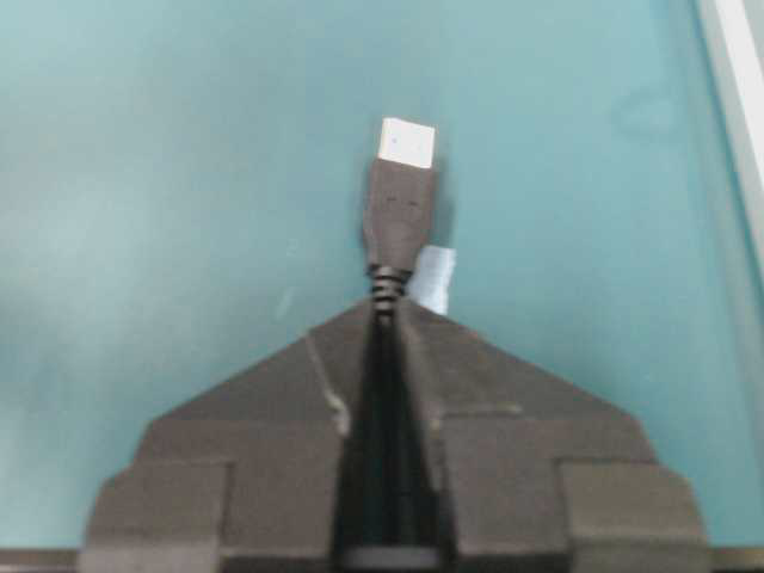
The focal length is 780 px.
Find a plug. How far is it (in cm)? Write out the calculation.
Location: (400, 197)
Endpoints: (365, 211), (431, 221)
Size in the image = sqrt((431 - 365)**2 + (221 - 211)**2) = 67 px
True size ~ 1.4 cm
Distance = focal length * true size / size in the image = 780 * 1.4 / 67 = 16.3 cm
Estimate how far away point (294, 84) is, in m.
0.17
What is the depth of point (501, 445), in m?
0.08
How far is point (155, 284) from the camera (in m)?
0.15
